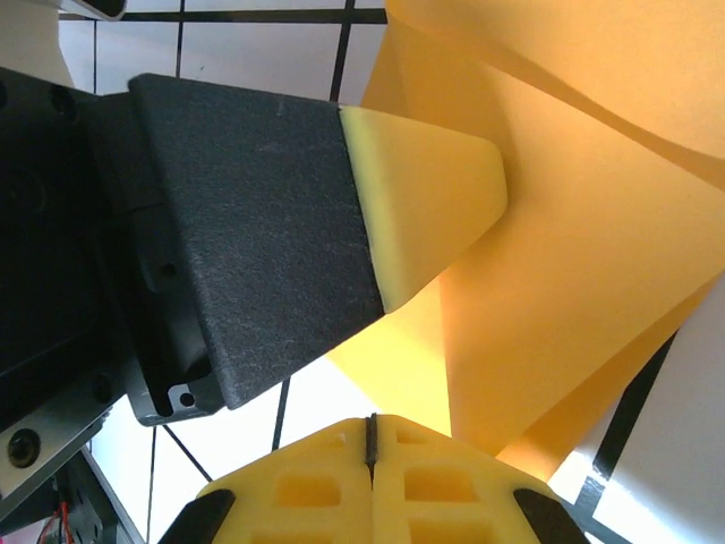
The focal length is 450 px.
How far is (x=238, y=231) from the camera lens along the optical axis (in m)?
0.074

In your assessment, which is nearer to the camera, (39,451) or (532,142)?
(39,451)

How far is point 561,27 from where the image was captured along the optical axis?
0.297ft

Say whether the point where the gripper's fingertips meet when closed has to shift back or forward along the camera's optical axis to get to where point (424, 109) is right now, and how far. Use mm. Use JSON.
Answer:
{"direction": "forward", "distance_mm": 18}

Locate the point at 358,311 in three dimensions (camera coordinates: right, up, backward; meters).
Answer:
(-0.001, -0.006, -0.077)

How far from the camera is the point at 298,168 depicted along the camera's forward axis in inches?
2.84

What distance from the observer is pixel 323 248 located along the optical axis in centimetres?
7.5

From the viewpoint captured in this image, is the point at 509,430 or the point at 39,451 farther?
the point at 509,430

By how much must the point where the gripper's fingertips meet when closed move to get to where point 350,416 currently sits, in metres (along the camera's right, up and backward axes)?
(-0.006, -0.011, -0.051)

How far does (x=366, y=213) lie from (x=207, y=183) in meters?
0.026

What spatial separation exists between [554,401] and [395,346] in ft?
0.147

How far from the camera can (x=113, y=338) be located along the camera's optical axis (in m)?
0.086

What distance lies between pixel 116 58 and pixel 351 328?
23.9cm

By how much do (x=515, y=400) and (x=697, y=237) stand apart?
50 mm

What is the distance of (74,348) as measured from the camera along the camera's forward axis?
81 millimetres

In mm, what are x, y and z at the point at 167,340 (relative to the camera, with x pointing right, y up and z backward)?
(-39, -13, -90)

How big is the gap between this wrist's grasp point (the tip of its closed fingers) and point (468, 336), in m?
0.037

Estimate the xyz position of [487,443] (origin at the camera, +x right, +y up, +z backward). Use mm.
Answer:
(31, -41, -111)

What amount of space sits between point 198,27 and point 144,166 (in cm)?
13.2

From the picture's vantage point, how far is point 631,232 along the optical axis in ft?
0.283

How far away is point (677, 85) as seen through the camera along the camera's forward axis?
0.079 m

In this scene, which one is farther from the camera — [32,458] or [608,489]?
[608,489]

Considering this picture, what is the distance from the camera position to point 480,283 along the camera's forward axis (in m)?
0.109

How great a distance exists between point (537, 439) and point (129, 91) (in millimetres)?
108

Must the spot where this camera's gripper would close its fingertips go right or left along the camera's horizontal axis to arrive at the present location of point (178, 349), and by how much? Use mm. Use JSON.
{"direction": "left", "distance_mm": 39}
